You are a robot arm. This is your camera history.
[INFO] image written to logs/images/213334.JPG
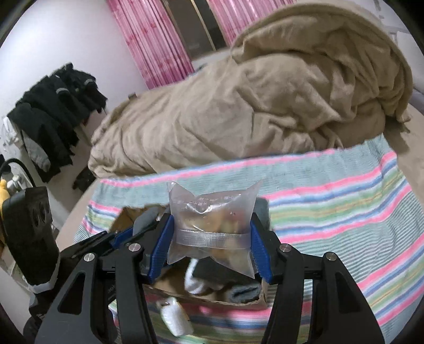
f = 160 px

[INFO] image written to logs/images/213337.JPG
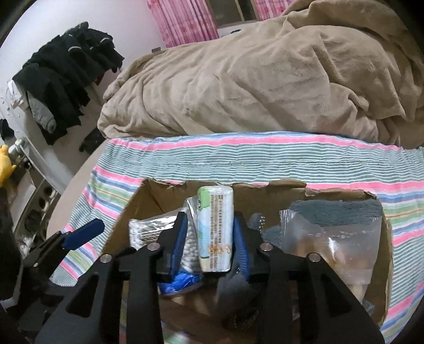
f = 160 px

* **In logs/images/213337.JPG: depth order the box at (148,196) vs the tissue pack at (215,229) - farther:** box
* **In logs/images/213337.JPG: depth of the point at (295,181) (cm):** 11.9
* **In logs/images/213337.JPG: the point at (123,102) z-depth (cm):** 44.3
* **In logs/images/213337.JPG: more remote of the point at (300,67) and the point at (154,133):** point at (154,133)
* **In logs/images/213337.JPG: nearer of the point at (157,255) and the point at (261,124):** point at (157,255)
